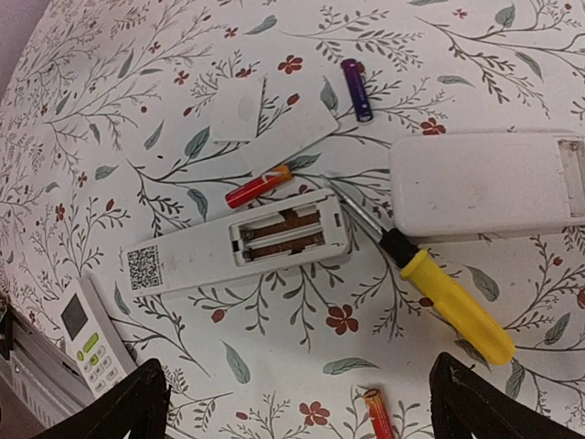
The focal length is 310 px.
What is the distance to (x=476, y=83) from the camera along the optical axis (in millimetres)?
162

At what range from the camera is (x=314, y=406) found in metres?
0.16

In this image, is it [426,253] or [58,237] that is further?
[58,237]

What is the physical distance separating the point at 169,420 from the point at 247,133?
216mm

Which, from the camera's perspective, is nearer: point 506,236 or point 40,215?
point 506,236

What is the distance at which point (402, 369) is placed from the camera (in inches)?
6.07

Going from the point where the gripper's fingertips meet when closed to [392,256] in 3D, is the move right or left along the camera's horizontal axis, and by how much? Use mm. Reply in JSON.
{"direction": "right", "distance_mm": 49}

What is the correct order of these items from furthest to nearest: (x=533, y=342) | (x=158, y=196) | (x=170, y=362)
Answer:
(x=158, y=196), (x=170, y=362), (x=533, y=342)

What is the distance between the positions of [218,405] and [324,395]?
74mm

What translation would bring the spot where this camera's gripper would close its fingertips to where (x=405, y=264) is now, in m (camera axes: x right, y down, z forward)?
(0.055, -0.029, 0.057)

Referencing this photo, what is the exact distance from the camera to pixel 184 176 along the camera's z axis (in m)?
0.21

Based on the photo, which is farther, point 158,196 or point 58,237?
point 58,237

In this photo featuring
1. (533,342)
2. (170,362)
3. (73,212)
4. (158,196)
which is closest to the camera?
(533,342)

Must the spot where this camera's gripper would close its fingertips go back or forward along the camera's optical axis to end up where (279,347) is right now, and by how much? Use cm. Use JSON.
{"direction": "forward", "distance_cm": 8.2}

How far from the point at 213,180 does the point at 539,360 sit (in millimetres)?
237

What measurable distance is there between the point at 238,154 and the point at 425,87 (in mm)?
128

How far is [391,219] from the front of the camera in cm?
16.8

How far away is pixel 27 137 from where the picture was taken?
29.6cm

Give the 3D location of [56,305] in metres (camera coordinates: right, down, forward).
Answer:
(-0.232, 0.085, 0.236)

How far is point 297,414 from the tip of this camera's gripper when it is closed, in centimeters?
9.9

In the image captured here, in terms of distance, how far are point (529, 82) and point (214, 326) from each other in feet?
0.86

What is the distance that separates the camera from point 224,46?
8.58 inches

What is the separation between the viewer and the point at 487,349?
0.425ft

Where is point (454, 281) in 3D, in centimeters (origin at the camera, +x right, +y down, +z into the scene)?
(8.8, 3.4, 15.3)

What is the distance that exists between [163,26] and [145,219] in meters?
0.19

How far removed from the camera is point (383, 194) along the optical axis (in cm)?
17.1

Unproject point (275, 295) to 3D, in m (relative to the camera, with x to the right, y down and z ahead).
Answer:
(-0.011, 0.046, 0.180)
